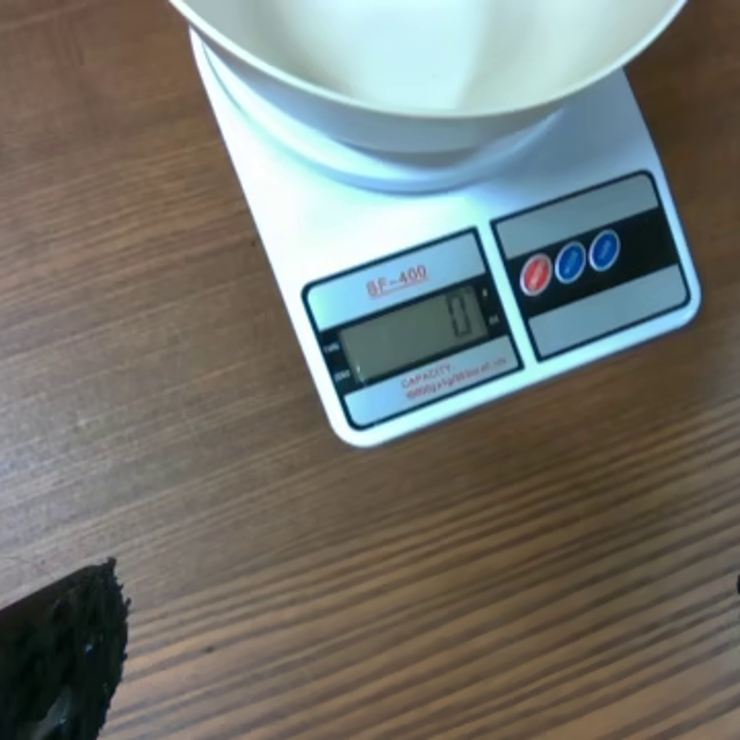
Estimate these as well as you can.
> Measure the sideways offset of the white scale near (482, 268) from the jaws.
12 mm right
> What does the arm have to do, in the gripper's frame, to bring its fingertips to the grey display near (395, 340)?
19 mm left / 23 mm down / 149 mm forward
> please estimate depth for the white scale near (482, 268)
~244 mm
